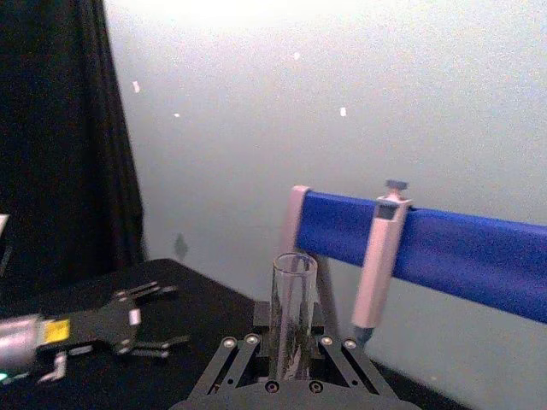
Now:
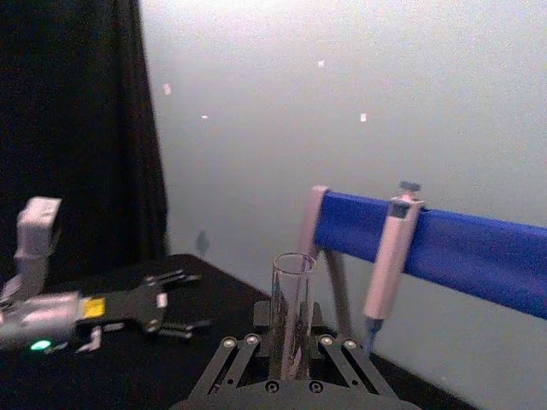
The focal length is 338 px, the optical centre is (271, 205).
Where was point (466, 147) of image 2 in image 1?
[450, 141]
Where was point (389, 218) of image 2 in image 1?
[375, 219]
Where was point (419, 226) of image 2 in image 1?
[407, 227]
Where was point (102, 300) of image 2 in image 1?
[67, 321]
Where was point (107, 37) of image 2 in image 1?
[69, 31]
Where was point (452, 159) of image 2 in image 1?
[437, 154]
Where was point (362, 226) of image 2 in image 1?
[347, 228]
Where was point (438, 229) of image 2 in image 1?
[427, 229]
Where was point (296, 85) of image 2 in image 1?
[272, 80]
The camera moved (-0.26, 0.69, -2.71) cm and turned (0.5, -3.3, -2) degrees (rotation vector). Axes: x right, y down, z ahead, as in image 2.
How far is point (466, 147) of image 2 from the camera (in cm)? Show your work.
Same point in image 1: (450, 141)
Lens distortion: small
Without the rotation = (450, 141) rotated by (-0.5, 3.3, 2) degrees = (478, 149)
Shift in x = 478 - 466 = 12 px
Pixels from centre = 478 - 271 = 207 px
Depth = (focal length * move right - pixels from centre * move ahead) / shift = (338 * (-0.26) - 207 * (-2.71)) / 12 = (-87.88 - (-560.97)) / 12 = 473.09 / 12 = 39.4 cm
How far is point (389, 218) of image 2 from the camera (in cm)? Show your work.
Same point in image 1: (375, 219)
Lens distortion: small
Without the rotation = (375, 219) rotated by (-0.5, 3.3, 2) degrees = (396, 226)
Shift in y = 226 - 218 = 8 px, too small to triangulate
Depth ~ 32.3 cm
